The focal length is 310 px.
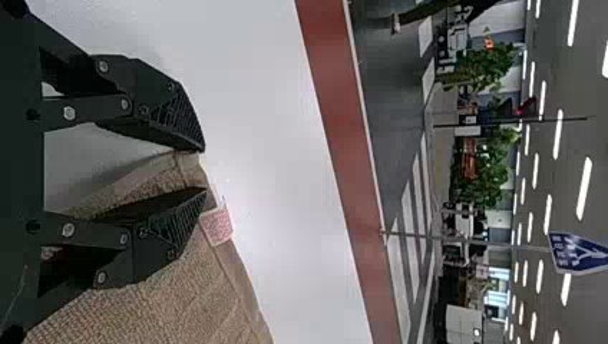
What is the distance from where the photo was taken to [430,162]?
6692 mm

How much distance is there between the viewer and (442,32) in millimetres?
8533

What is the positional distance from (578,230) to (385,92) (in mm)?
4835

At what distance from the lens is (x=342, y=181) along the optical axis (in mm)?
2650

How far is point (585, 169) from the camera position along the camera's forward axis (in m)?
5.27

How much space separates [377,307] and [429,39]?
5.90 meters

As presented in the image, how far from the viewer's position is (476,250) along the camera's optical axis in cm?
852.1

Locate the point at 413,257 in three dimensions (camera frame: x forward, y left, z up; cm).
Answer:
(522.3, -184.8, -146.3)

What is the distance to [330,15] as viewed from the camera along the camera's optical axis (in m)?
2.38

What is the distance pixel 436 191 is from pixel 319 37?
6.16 metres

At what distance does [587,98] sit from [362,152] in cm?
507.4

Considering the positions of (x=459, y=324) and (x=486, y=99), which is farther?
(x=486, y=99)

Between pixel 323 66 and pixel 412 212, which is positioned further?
pixel 412 212

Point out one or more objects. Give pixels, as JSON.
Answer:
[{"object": "towel", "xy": [208, 301]}]

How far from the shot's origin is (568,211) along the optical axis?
610.1 cm

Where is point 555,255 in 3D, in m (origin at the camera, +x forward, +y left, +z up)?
(2.574, -2.107, -0.714)

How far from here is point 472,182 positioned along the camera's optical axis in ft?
31.69

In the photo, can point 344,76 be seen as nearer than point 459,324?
Yes
